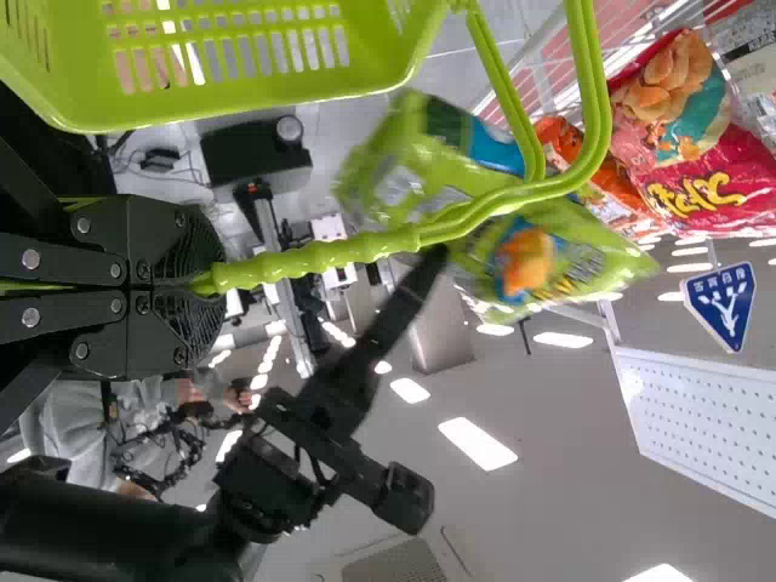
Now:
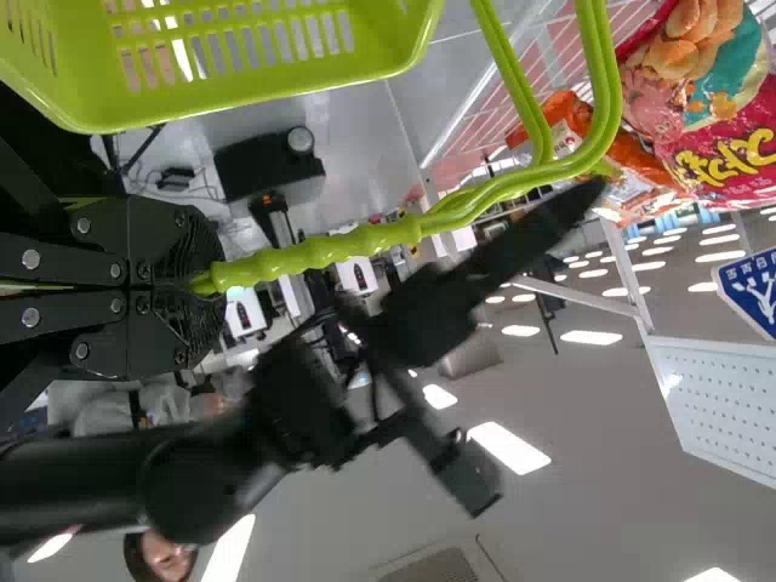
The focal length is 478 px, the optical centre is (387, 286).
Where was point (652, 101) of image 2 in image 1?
[630, 136]
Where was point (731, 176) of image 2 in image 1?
[694, 210]
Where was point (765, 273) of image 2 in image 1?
[730, 288]
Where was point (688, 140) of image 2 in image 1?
[658, 174]
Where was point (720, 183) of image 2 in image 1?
[685, 215]
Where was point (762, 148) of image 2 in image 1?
[719, 189]
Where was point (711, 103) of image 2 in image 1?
[678, 145]
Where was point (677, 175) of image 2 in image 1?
[649, 203]
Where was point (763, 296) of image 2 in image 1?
[726, 309]
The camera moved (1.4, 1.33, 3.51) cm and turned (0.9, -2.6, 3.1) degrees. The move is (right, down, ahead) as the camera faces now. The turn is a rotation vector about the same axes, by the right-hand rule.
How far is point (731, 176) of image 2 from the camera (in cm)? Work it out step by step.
Match in image 1: (694, 210)
Lens distortion: small
Corrected for the turn = (694, 210) rotated by (-0.9, 2.6, -3.1) degrees = (720, 198)
Shift in y = 198 - 176 = 22 px
Pixels from centre = 198 - 286 = -88 px
Depth = (focal length * move down - pixels from centre * move ahead) / shift = (478 * 1.33 - (-88) * 3.51) / 22 = (635.74 - (-308.88)) / 22 = 944.62 / 22 = 42.9 cm
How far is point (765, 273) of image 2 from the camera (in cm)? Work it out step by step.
Match in image 1: (730, 288)
Lens distortion: small
Corrected for the turn = (730, 288) rotated by (-0.9, 2.6, -3.1) degrees = (764, 276)
Shift in y = 276 - 273 = 3 px, too small to triangulate
Depth by eye ~ 243.8 cm
